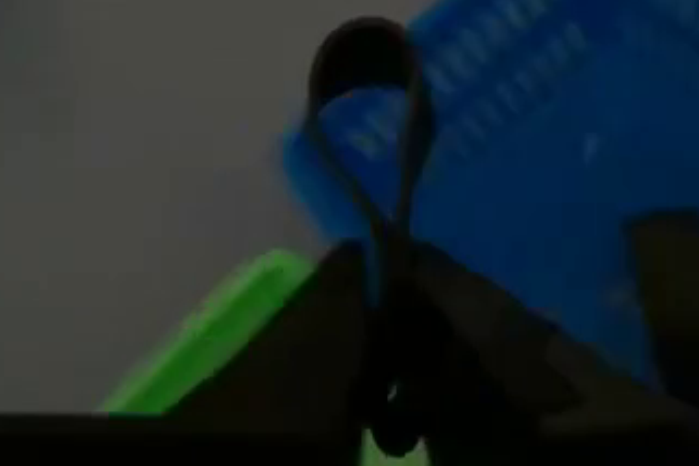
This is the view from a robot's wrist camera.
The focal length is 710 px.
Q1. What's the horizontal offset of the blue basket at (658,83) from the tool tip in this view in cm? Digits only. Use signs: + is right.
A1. 8.8

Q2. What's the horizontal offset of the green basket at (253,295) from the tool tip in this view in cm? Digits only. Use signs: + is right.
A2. -2.9

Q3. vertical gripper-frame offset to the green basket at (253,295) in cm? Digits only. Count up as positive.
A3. -4.5

